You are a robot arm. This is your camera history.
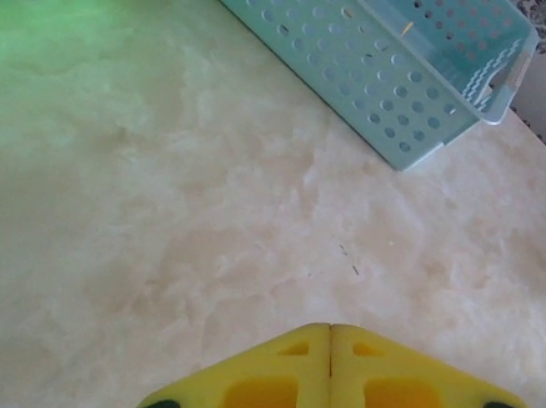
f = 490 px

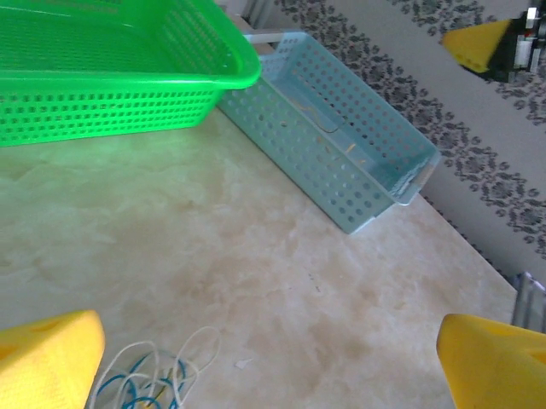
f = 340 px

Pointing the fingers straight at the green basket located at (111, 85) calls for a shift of 12 cm left and 5 cm up.
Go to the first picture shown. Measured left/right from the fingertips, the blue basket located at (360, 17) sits 2 cm right.
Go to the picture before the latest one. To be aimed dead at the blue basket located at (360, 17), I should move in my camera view up.
